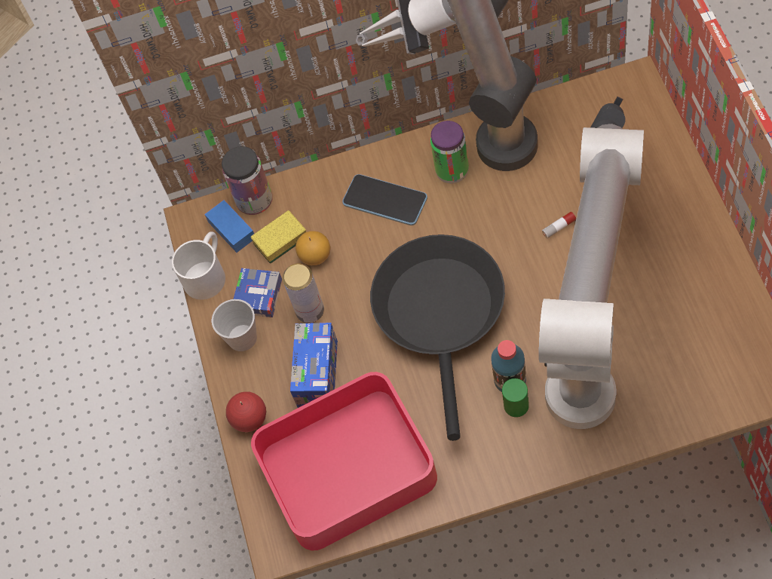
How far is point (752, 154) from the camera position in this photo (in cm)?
224.9

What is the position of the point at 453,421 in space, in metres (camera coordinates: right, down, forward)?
(0.112, 0.220, 2.278)

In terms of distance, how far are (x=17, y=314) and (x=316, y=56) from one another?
3.890ft

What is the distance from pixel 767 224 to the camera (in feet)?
7.499

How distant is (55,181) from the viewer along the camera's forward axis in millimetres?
3565

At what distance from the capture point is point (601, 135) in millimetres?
2244

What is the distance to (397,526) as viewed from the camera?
227.8cm

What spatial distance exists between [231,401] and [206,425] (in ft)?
2.765

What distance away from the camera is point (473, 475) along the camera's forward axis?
7.561ft

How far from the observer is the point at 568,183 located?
2.553 m

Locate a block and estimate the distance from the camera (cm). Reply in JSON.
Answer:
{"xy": [230, 226], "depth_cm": 256.6}

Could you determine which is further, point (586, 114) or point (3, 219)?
point (3, 219)

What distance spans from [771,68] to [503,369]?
1.560 metres

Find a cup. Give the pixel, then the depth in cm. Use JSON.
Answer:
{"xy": [235, 324], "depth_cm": 248.6}

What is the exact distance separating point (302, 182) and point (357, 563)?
879mm

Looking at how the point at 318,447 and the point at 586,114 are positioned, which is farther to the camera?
the point at 586,114

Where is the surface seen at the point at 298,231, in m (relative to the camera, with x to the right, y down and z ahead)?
(-0.162, -0.108, 2.542)

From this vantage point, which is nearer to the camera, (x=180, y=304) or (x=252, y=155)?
(x=252, y=155)

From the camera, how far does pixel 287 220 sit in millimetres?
2556
